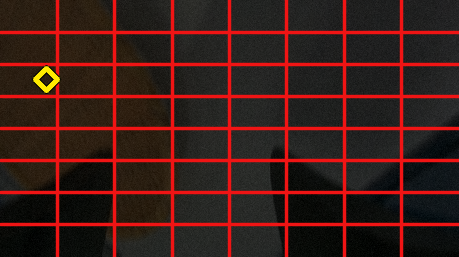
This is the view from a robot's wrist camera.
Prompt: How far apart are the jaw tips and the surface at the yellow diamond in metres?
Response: 0.111 m.

